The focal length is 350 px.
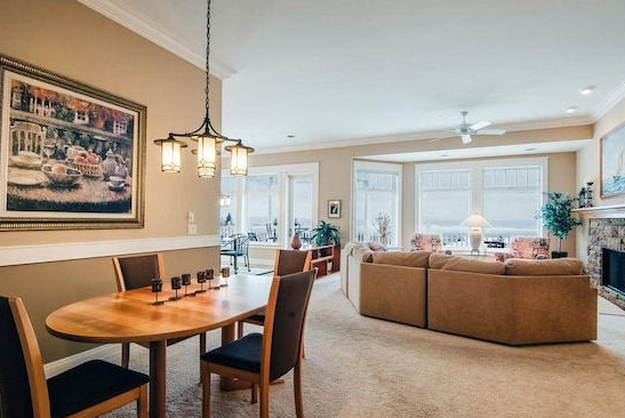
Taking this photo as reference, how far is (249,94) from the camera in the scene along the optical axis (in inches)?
197

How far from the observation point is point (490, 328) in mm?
3340

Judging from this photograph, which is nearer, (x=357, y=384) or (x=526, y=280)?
(x=357, y=384)

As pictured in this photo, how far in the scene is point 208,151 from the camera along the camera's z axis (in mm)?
2216

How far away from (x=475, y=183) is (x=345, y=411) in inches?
263

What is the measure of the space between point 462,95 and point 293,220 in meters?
4.81

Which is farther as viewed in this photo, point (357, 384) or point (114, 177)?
point (114, 177)

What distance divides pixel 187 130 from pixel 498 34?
3157 millimetres

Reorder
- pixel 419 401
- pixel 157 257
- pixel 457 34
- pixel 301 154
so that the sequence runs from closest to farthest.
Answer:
pixel 419 401 → pixel 157 257 → pixel 457 34 → pixel 301 154

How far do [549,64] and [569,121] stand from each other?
265 centimetres

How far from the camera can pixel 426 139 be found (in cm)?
701

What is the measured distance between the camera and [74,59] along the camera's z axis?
107 inches

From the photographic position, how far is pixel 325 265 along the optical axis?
23.4 ft

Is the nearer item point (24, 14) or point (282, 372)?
point (282, 372)

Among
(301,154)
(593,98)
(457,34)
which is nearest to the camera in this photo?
(457,34)

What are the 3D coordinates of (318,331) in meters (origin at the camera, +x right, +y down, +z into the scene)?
(0.06, 1.29, 3.67)

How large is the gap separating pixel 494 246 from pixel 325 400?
20.0 ft

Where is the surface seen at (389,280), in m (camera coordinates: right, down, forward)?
(0.88, 0.82, 4.00)

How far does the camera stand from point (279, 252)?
3285mm

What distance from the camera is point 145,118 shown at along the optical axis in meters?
3.23

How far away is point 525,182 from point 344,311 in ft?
17.1

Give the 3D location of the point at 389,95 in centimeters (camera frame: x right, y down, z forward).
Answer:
(108, -159, 496)

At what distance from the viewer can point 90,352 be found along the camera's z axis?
9.31 feet
